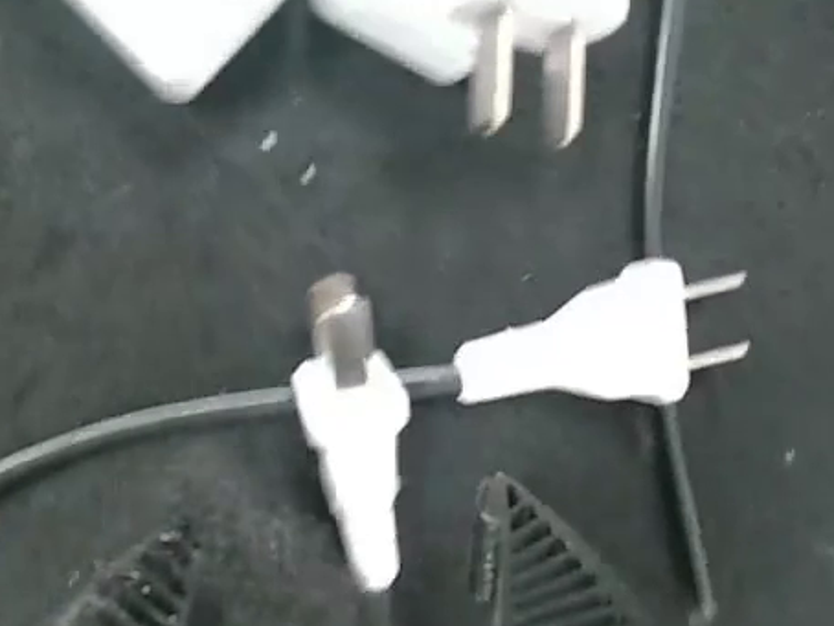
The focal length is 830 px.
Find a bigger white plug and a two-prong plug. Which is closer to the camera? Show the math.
Bigger white plug: at (484, 22), depth ≈ 11.6 cm
Two-prong plug: at (603, 335), depth ≈ 14.8 cm
Compare the depths: 11.6 < 14.8
Closer: bigger white plug
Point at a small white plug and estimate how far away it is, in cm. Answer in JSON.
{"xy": [351, 435], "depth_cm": 13.4}
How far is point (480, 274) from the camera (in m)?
0.149
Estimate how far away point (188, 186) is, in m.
0.137
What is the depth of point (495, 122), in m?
0.114
